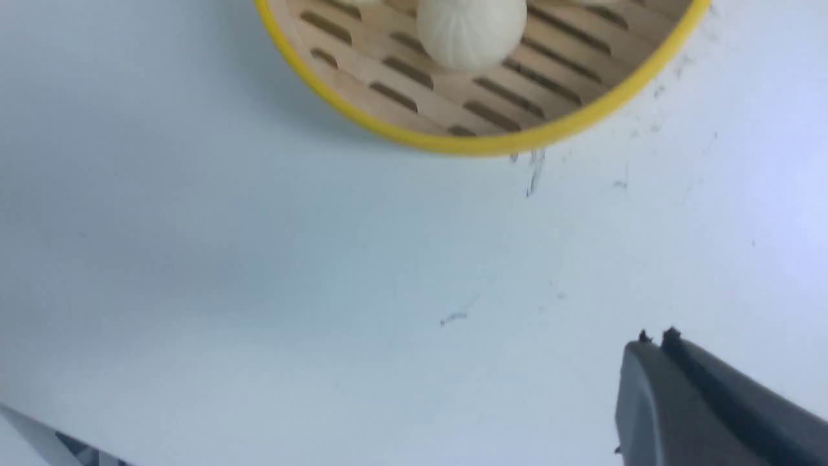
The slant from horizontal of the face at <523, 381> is 0°.
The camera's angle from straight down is 15°.
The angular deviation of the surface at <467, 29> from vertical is 75°.
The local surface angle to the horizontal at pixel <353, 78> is 6°.
